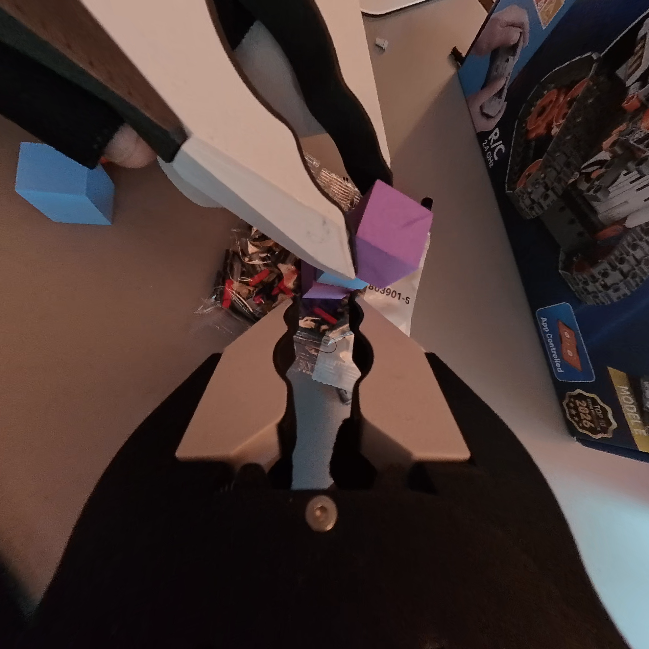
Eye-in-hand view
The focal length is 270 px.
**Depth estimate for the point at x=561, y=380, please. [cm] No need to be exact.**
Roughly 19cm.

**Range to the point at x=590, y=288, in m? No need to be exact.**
0.16m or so.

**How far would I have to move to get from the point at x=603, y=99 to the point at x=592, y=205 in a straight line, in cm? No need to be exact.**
~5cm

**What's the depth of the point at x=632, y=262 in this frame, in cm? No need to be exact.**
That's 14cm.

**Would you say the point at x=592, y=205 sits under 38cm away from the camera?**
Yes.

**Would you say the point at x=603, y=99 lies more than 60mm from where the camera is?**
Yes.

